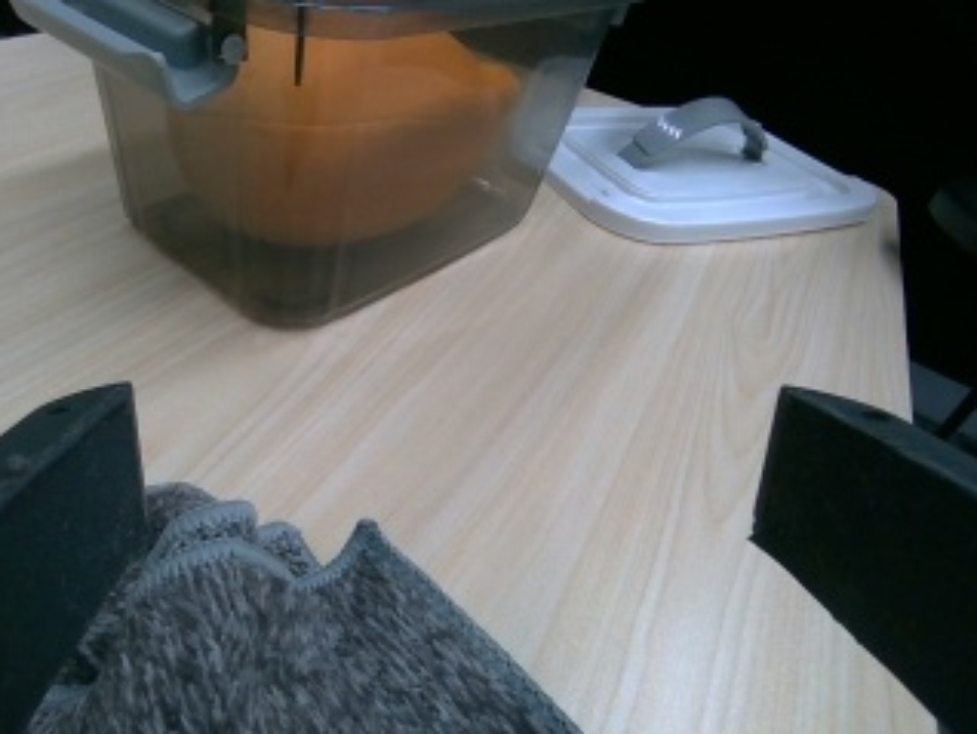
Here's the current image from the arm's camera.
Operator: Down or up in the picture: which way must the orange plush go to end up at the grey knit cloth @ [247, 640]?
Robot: down
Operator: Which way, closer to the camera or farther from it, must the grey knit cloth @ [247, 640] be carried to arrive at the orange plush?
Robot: farther
